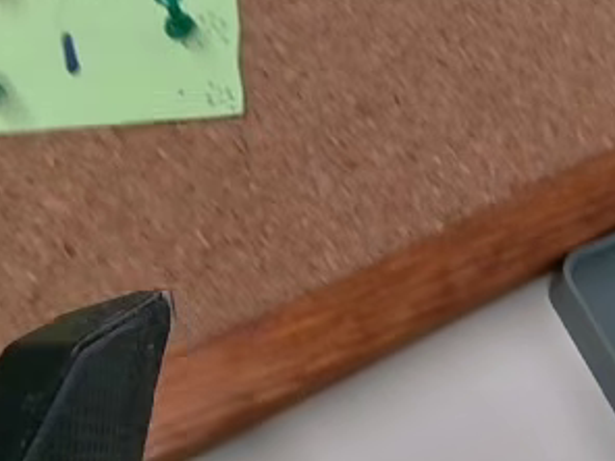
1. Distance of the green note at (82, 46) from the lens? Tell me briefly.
Its depth is about 20.8 centimeters.
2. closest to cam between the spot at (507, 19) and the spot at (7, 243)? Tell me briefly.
The spot at (7, 243), I think.
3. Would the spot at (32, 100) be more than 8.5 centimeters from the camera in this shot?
yes
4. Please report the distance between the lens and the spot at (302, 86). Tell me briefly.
About 21.0 centimeters.
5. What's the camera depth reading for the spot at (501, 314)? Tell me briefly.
The depth is 20.0 centimeters.
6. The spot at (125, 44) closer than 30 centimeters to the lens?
yes
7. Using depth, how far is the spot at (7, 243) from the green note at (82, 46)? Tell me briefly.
~5.4 centimeters
